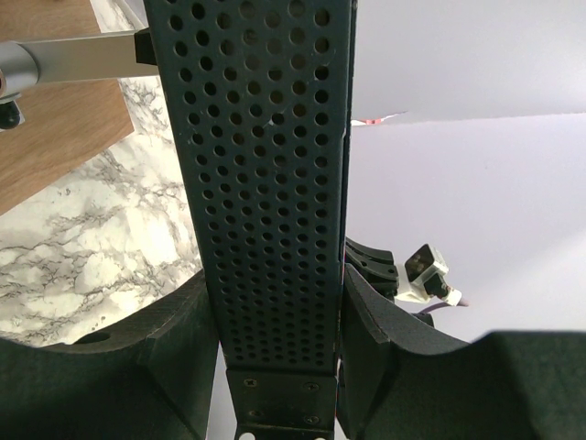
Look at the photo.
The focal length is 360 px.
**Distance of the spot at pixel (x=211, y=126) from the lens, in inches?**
Its depth is about 3.4 in.

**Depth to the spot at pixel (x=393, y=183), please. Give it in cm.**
Looks like 85.4 cm.

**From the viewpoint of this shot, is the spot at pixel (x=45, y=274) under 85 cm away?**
yes

